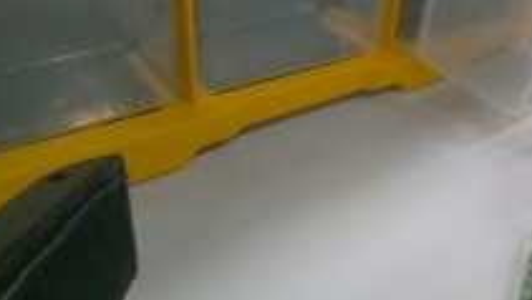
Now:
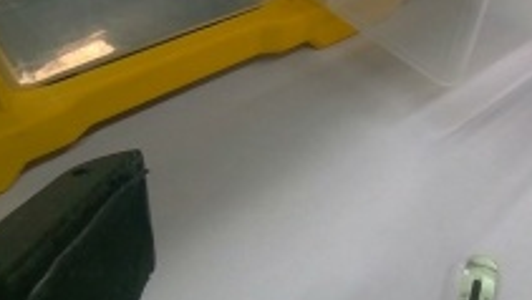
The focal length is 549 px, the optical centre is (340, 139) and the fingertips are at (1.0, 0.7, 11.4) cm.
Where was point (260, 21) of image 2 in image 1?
[365, 64]
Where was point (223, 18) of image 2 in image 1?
[338, 59]
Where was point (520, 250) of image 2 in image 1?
out of view
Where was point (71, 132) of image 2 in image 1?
[232, 129]
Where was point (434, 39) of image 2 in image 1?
[504, 77]
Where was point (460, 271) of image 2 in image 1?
[527, 241]
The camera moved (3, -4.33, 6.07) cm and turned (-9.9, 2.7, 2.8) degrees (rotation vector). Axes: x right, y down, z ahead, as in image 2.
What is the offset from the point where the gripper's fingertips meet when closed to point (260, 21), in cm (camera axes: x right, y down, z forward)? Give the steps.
Same point in image 1: (365, 64)
Lens distortion: small
Corrected for the turn = (365, 64) rotated by (9.9, -2.7, -2.8) degrees = (333, -36)
Parallax in x = 333 − 260 = 73 px
Pixels from centre = 333 − 340 = -7 px
Depth = (focal length × move right − pixels from centre × move ahead) ÷ parallax = (549 × 3 − (-7) × 6.07) ÷ 73 = (1647 − (-42.49)) ÷ 73 = 1689.49 ÷ 73 = 23.1 cm
Right of the camera = (x − centre x) × depth ÷ focal length = (260 − 340) × 23.1 ÷ 549 = -3.4 cm
Down from the camera = (y − centre y) × depth ÷ focal length = (21 − 139) × 23.1 ÷ 549 = -5.0 cm
Offset = (right, down, depth) − fingertips = (-3.4, -5.0, 23.1) − (1.0, 0.7, 11.4) = (-4.4, -5.7, 11.7) cm
Between the fingers? no
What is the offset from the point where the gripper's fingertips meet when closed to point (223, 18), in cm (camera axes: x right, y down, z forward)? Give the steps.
Same point in image 1: (338, 59)
Lens distortion: small
Corrected for the turn = (338, 59) rotated by (9.9, -2.7, -2.8) degrees = (305, -41)
Parallax in x = 305 − 223 = 82 px
Pixels from centre = 305 − 340 = -35 px
Depth = (focal length × move right − pixels from centre × move ahead) ÷ parallax = (549 × 3 − (-35) × 6.07) ÷ 82 = (1647 − (-212.45)) ÷ 82 = 1859.45 ÷ 82 = 22.7 cm
Right of the camera = (x − centre x) × depth ÷ focal length = (223 − 340) × 22.7 ÷ 549 = -4.8 cm
Down from the camera = (y − centre y) × depth ÷ focal length = (18 − 139) × 22.7 ÷ 549 = -5.0 cm
Offset = (right, down, depth) − fingertips = (-4.8, -5.0, 22.7) − (1.0, 0.7, 11.4) = (-5.8, -5.7, 11.3) cm
Between the fingers? no
